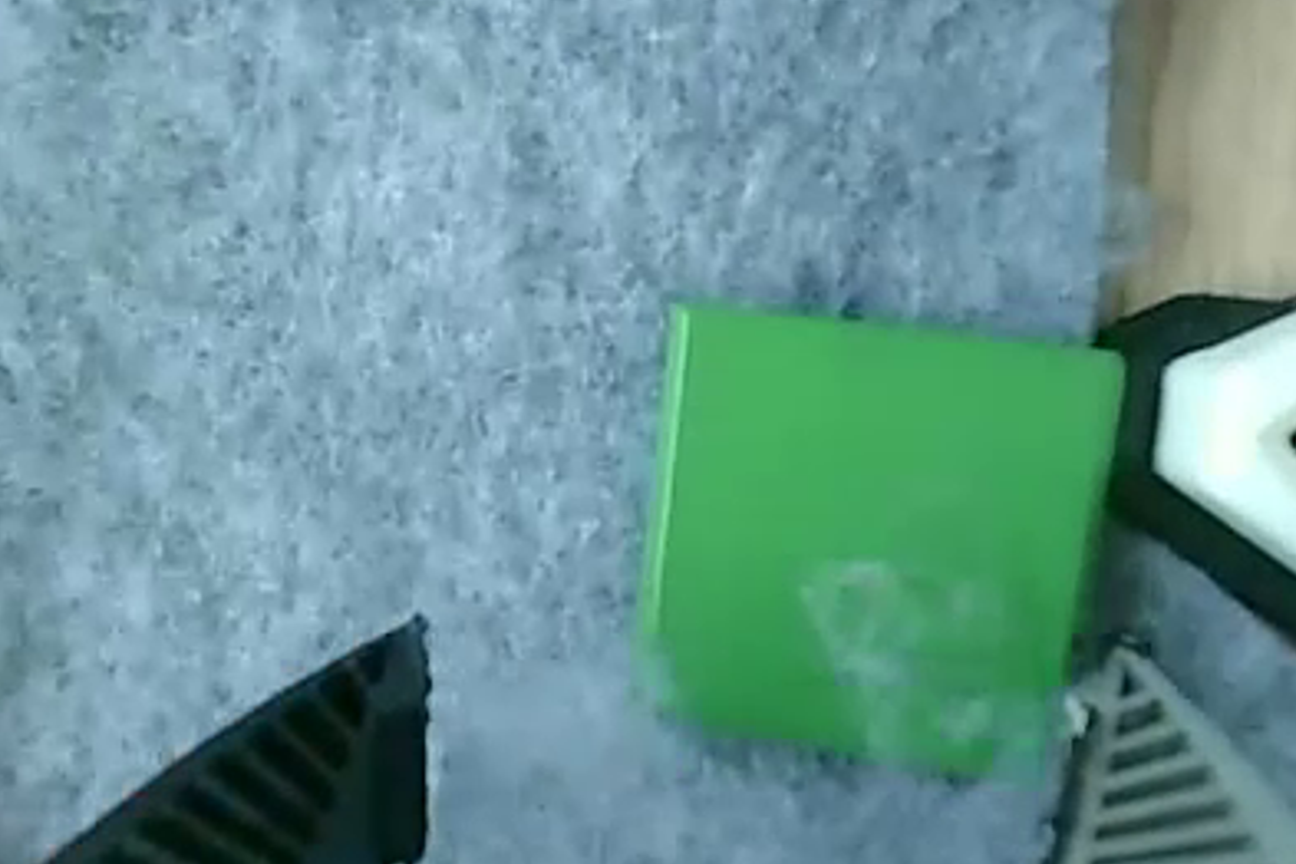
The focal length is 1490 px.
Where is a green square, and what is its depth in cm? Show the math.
Location: (882, 532)
Endpoints: (654, 516), (1092, 570)
Size in the image = √((1092 - 654)² + (570 - 516)²) = 441 px
Real size ≈ 3.4 cm
Distance = focal length × real size / size in the image = 1490 × 3.4 / 441 = 11.5 cm
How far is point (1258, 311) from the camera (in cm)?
11.4
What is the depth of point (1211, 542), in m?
0.112
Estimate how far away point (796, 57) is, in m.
0.117
